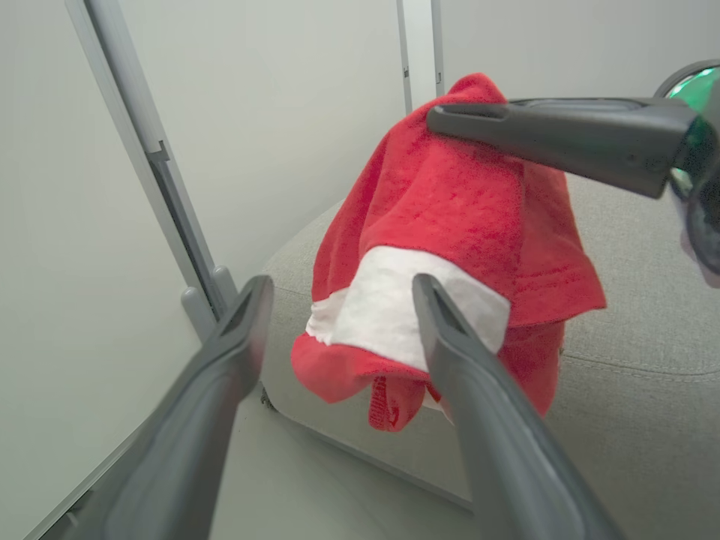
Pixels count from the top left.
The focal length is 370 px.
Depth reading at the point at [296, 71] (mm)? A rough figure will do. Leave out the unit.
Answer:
862
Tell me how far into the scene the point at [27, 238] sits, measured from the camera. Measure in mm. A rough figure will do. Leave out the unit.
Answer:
460
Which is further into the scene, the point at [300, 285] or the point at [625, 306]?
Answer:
point at [300, 285]
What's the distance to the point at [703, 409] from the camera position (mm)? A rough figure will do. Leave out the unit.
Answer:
260
